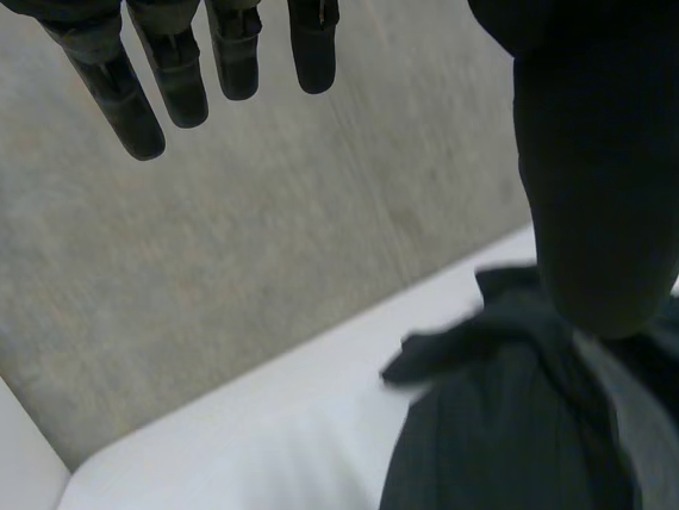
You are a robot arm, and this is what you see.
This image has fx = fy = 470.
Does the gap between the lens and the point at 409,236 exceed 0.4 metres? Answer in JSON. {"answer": true}
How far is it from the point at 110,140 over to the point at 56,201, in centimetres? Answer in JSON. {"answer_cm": 10.5}
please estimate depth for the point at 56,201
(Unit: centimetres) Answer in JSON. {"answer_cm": 58.7}
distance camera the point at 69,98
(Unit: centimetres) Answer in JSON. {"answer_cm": 56.9}
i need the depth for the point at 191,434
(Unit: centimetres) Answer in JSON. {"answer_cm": 60.1}
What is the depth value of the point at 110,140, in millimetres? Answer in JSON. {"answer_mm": 591}
